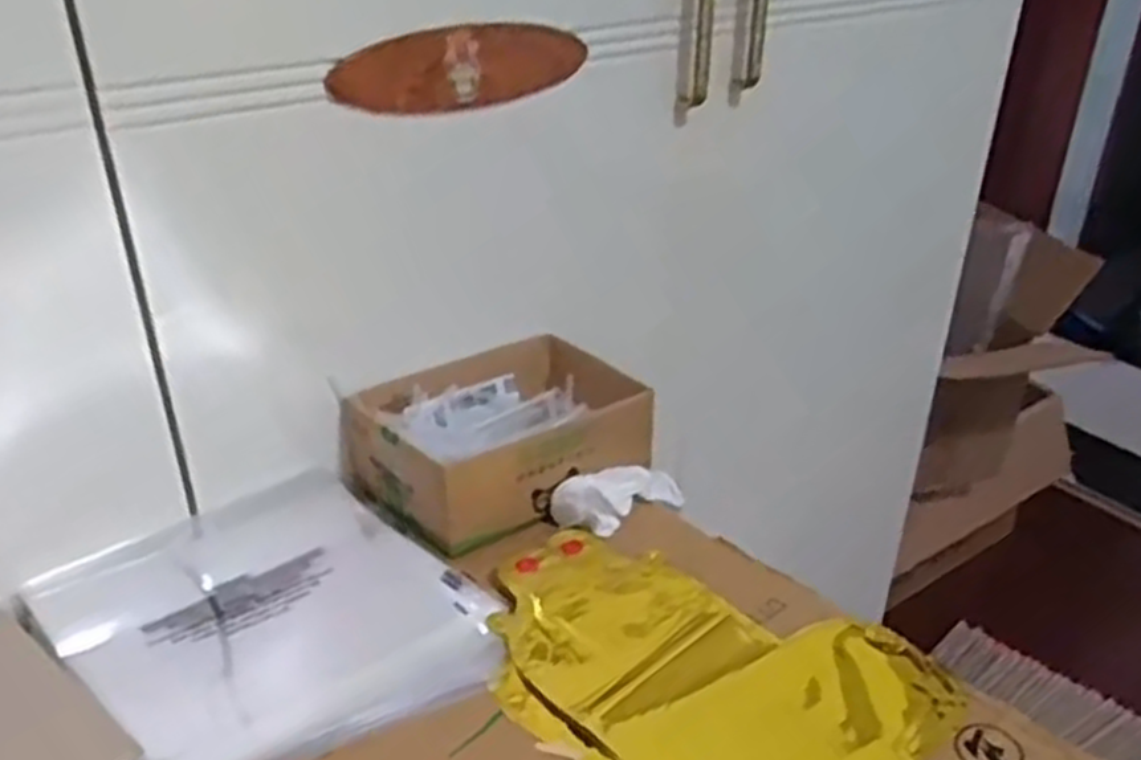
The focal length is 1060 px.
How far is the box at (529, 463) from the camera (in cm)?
76.8
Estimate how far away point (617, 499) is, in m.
0.73
